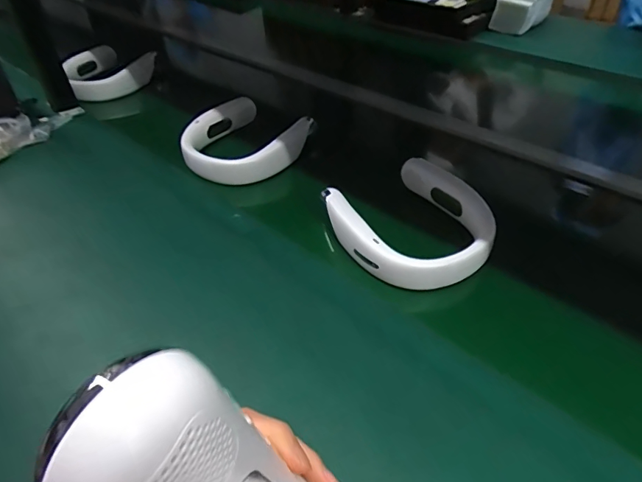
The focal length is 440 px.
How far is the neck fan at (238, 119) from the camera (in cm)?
72.3
